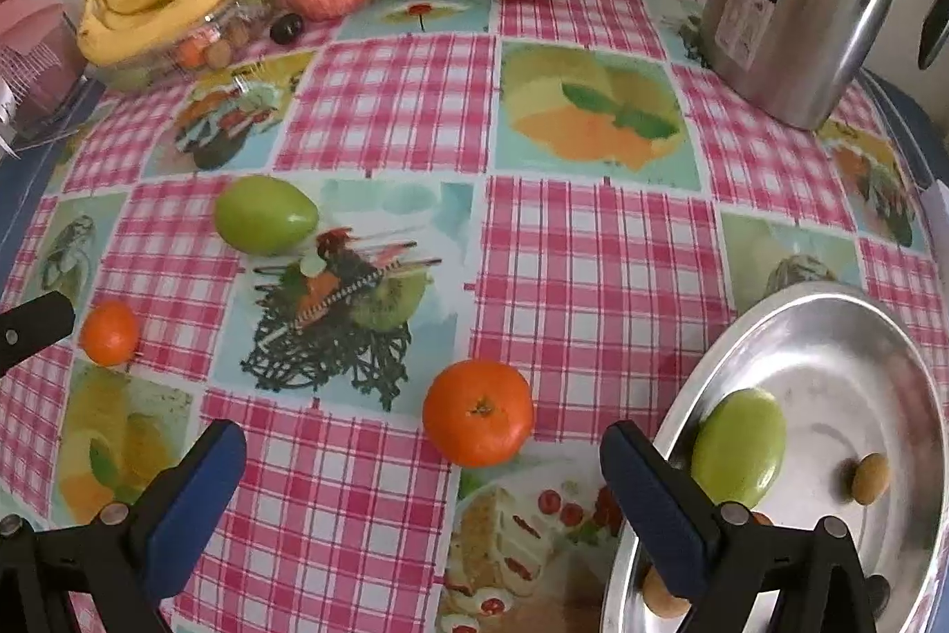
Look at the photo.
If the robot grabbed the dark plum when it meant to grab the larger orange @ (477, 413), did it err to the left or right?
Left.
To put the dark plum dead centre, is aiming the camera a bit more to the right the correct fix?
No.
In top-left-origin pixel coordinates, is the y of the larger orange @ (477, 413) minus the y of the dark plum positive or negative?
Positive.
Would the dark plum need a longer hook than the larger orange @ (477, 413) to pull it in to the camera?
Yes.
